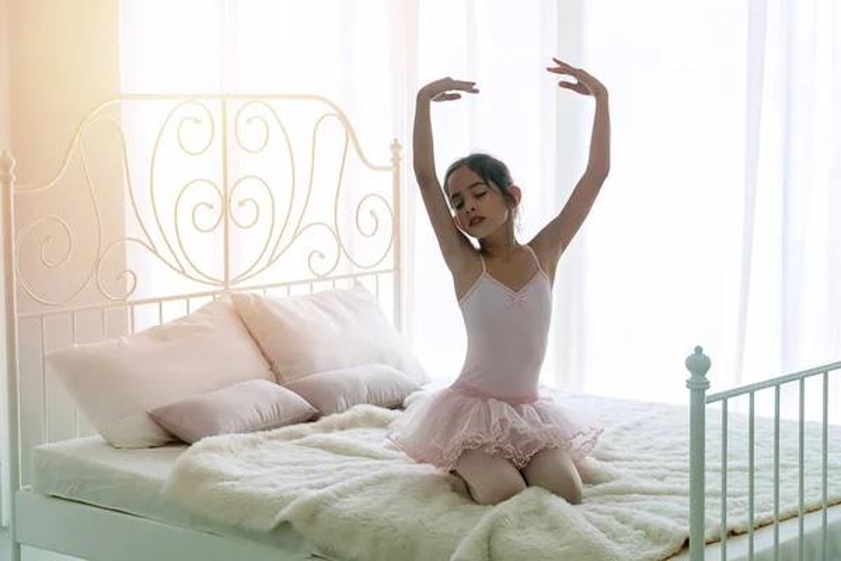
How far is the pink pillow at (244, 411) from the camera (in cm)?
290.2
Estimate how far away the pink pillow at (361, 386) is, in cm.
315.2
